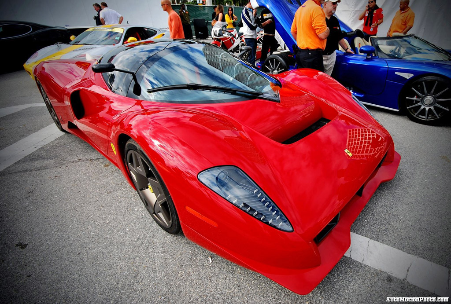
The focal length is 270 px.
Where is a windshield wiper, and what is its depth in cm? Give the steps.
Position in the image: (212, 89)
Edge pixels: (149, 89), (278, 99)
Apparent size = √((278 − 149)² + (99 − 89)²) = 129 px
Real size ≈ 107.8 cm
Distance from the camera = focal length × real size / apparent size = 270 × 107.8 / 129 = 225.6 cm
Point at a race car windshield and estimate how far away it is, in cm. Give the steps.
Position in the image: (203, 77)
Edge pixels: (138, 72), (280, 84)
Apparent size = √((280 − 138)² + (84 − 72)²) = 143 px
Real size ≈ 123.9 cm
Distance from the camera = focal length × real size / apparent size = 270 × 123.9 / 143 = 233.9 cm
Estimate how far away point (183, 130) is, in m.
1.80
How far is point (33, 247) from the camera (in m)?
2.12
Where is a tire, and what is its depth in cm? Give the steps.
Position in the image: (151, 188)
Edge pixels: (127, 141), (175, 233)
Apparent size = √((175 − 127)² + (233 − 141)²) = 104 px
Real size ≈ 77.0 cm
Distance from the camera = focal length × real size / apparent size = 270 × 77.0 / 104 = 199.9 cm
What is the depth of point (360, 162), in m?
1.88
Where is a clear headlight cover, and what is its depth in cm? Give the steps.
Position in the image: (244, 194)
Edge pixels: (207, 169), (292, 228)
Apparent size = √((292 − 207)² + (228 − 169)²) = 103 px
Real size ≈ 59.6 cm
Distance from the camera = focal length × real size / apparent size = 270 × 59.6 / 103 = 156.2 cm
